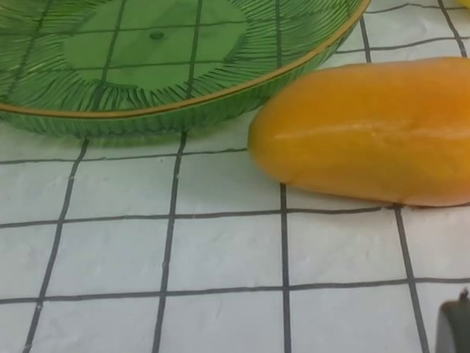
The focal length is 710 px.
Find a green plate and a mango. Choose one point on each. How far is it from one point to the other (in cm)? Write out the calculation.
Green plate: at (120, 115), depth ≈ 30.1 cm
Mango: at (402, 129), depth ≈ 26.5 cm
Offset across the image ≈ 11.2 cm
Depth offset = 30.1 − 26.5 = 3.6 cm
Distance = √(offset across the image² + depth offset²) = √(11.2² + 3.6²) = 11.8 cm
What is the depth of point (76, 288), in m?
0.279
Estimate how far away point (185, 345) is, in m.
0.256
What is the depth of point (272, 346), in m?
0.253
